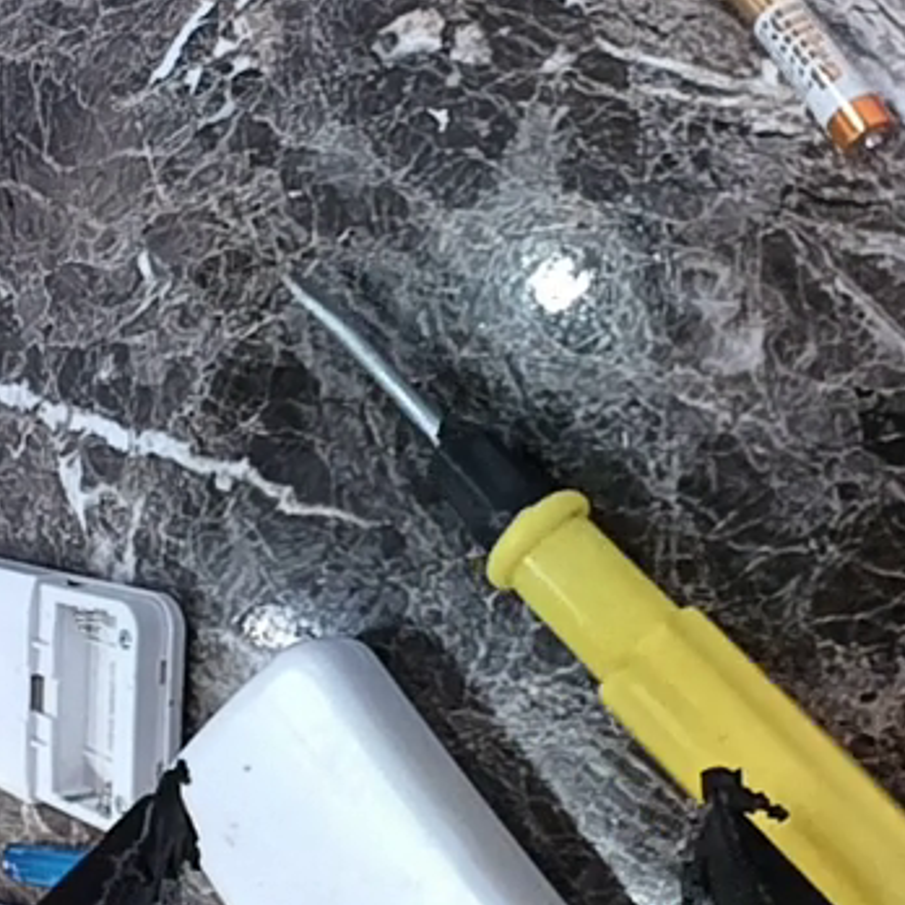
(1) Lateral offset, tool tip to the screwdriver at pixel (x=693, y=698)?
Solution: 3.5 cm right.
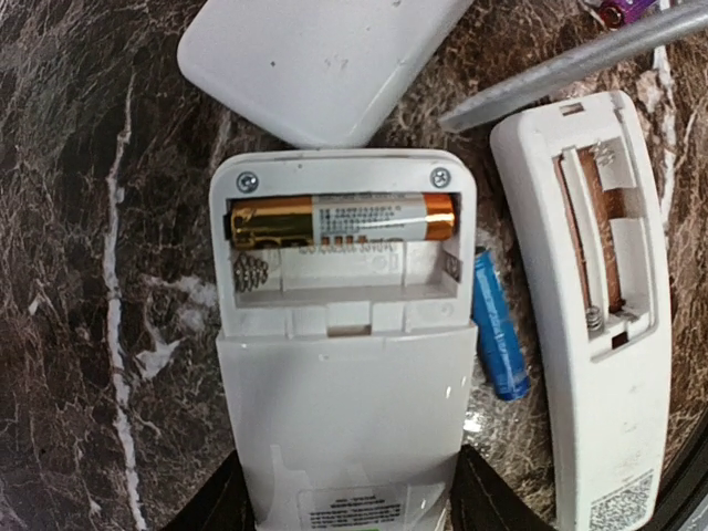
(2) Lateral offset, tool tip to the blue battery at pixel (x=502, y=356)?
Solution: 3.6 cm right.
